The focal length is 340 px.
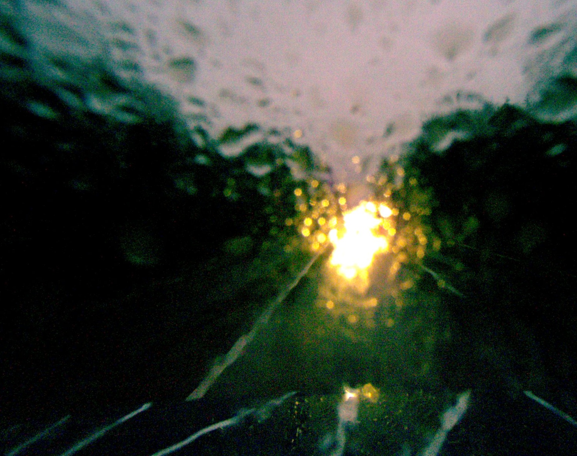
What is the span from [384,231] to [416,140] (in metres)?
21.7

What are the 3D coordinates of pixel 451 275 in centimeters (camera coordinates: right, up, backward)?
(426, -126, -847)

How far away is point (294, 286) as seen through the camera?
821 cm

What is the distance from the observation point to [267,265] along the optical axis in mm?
13080

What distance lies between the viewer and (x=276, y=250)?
735 inches

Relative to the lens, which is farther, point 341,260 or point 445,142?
point 445,142

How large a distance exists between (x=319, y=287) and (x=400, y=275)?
2478 mm

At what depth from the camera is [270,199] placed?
3713 cm

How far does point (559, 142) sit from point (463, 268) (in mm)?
15229

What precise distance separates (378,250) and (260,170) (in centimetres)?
2040

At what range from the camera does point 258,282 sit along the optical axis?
32.8 ft

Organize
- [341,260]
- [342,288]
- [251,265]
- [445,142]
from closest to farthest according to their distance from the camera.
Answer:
[342,288], [341,260], [251,265], [445,142]

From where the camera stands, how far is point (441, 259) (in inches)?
457

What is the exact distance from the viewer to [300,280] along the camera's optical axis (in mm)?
9081

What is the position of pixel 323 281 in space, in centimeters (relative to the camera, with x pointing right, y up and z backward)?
(89, -137, -884)

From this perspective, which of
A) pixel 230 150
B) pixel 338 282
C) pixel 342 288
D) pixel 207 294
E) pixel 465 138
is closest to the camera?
pixel 342 288

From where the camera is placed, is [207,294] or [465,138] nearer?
[207,294]

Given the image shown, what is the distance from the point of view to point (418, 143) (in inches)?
2070

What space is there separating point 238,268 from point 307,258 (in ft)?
9.02

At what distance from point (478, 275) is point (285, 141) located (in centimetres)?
5124

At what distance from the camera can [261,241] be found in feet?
111

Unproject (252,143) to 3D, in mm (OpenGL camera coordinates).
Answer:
(-3366, 7990, -33369)
